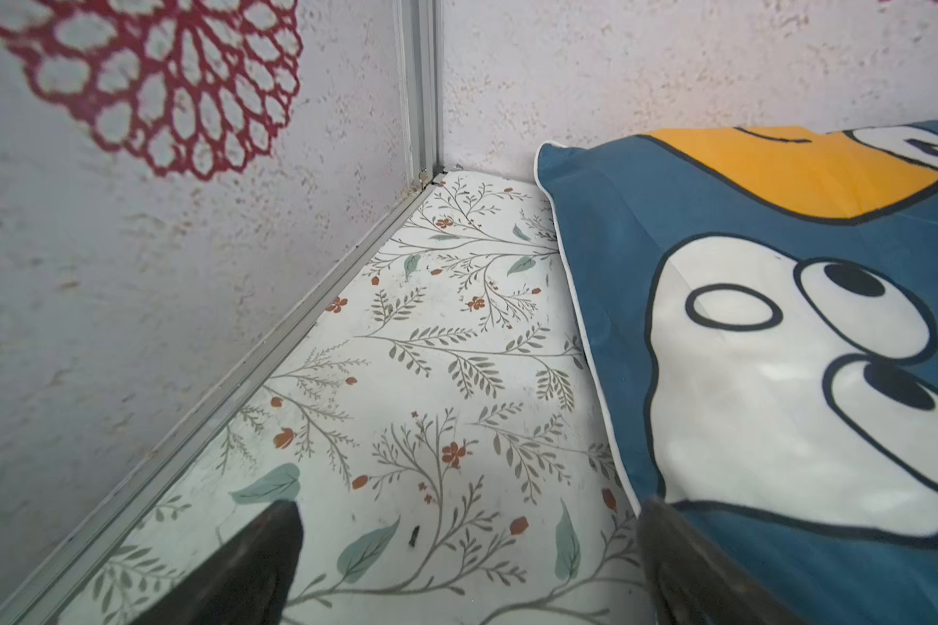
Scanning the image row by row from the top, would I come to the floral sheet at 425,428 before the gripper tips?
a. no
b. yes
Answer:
b. yes
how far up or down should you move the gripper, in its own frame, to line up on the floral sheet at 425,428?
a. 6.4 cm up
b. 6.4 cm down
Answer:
b. 6.4 cm down
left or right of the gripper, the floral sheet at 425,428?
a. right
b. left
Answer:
b. left
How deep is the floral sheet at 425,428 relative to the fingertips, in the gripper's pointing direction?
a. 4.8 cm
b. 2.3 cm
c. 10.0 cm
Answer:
c. 10.0 cm
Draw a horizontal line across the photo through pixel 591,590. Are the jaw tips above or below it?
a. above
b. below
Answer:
a. above
